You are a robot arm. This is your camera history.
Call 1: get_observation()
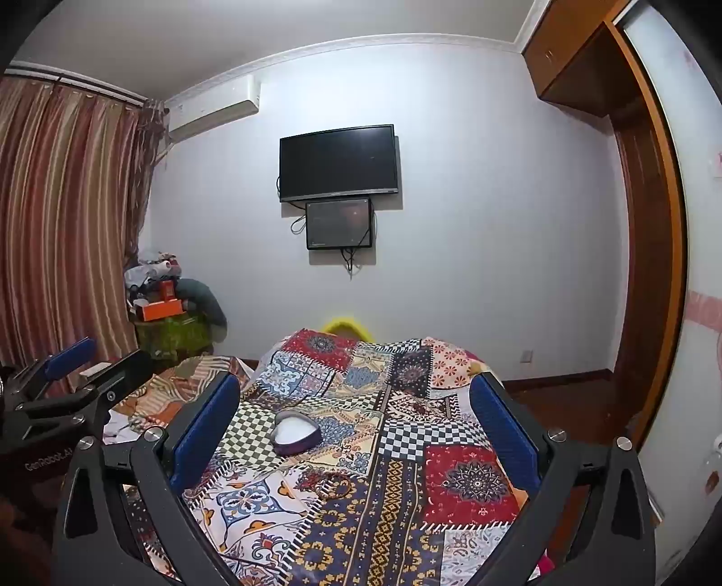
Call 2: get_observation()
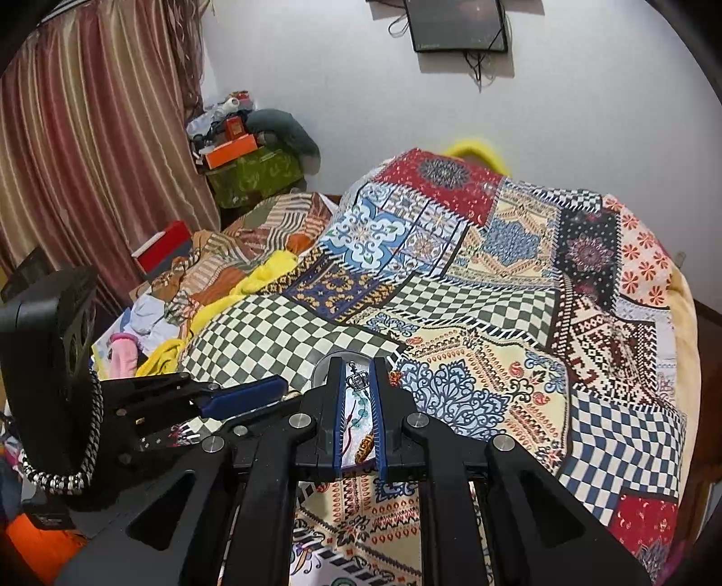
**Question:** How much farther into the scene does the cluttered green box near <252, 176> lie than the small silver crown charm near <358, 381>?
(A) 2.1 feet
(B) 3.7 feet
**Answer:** B

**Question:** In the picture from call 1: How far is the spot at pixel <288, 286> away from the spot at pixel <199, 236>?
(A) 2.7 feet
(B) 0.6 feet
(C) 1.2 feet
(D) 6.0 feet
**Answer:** A

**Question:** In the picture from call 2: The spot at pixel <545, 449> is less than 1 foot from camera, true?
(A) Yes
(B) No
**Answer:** A

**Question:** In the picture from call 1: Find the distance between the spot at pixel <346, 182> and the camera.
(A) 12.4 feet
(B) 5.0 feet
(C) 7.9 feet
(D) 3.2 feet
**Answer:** B

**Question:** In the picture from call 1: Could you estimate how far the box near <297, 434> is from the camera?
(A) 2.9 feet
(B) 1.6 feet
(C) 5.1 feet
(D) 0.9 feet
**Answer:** B

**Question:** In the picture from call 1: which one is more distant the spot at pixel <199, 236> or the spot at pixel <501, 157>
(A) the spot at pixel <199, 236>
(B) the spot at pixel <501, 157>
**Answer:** A

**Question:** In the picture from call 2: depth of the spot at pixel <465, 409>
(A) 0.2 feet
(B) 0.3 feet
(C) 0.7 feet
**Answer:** C

